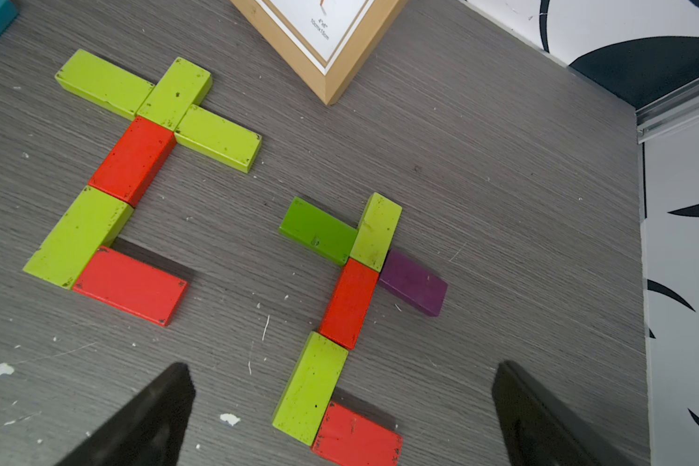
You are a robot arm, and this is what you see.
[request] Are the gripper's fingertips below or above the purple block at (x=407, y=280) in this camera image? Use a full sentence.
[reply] In the camera image, the gripper's fingertips are below the purple block at (x=407, y=280).
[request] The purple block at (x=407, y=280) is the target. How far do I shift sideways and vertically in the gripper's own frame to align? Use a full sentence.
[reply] To center the purple block at (x=407, y=280) on the tool axis, the gripper moves 4.7 centimetres right and 8.6 centimetres down.
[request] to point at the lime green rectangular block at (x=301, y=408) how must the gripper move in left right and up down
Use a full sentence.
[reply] The sideways and vertical offset from the gripper's axis to the lime green rectangular block at (x=301, y=408) is 3.3 centimetres left and 12.5 centimetres down.
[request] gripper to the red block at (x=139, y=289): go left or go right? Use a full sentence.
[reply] The lateral correction needed for the red block at (x=139, y=289) is to the left.
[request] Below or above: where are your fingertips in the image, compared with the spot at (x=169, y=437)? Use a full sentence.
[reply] In the image, the fingertips are above the spot at (x=169, y=437).
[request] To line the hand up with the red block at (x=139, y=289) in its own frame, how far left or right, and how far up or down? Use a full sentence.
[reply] In the tool frame, pointing the fingers straight at the red block at (x=139, y=289) calls for a shift of 13.9 centimetres left and 5.5 centimetres down.
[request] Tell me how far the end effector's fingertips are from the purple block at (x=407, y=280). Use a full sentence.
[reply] Measured from the fingertips, the purple block at (x=407, y=280) is 17.3 centimetres away.
